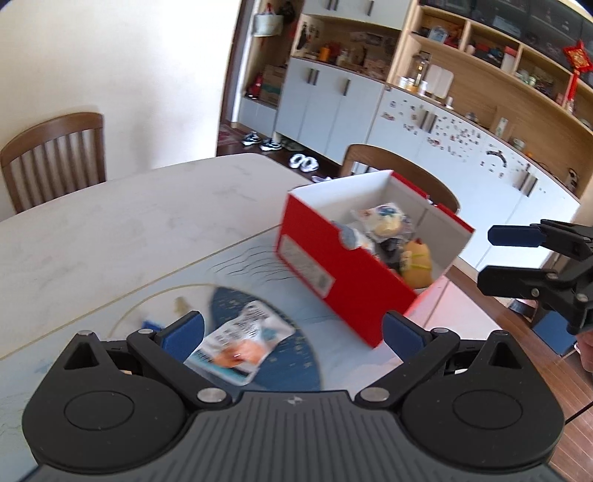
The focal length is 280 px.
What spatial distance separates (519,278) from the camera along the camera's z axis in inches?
4.77

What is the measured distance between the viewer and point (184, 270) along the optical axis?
1.161ft

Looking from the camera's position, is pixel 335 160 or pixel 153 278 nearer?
pixel 153 278

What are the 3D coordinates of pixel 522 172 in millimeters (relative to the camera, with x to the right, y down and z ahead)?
(1485, -476, 1286)

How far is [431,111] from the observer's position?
5.223 ft

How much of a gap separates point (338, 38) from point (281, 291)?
2.72 metres

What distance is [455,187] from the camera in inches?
66.10

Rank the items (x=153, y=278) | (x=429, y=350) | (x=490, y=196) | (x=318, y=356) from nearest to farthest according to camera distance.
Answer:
(x=429, y=350), (x=318, y=356), (x=153, y=278), (x=490, y=196)

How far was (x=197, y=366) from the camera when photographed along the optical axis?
0.26 m

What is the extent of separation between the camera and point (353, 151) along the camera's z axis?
930mm

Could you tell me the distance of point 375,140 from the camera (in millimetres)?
1979

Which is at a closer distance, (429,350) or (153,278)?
(429,350)

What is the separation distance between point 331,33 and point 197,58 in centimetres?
187.4

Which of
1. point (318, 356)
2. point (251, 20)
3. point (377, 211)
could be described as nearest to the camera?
point (318, 356)

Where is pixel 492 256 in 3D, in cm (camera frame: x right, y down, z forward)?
(144.1, 7.8, 163.7)

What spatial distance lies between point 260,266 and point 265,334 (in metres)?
0.12

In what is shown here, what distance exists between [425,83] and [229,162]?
194.2 cm

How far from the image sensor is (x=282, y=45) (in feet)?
7.75

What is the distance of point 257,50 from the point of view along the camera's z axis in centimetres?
247.0

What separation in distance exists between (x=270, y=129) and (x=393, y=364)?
277.9 cm

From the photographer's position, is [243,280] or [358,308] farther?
[243,280]

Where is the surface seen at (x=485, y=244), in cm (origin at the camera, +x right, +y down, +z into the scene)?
(137.8, -1.3, 164.7)

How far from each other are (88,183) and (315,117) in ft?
6.39
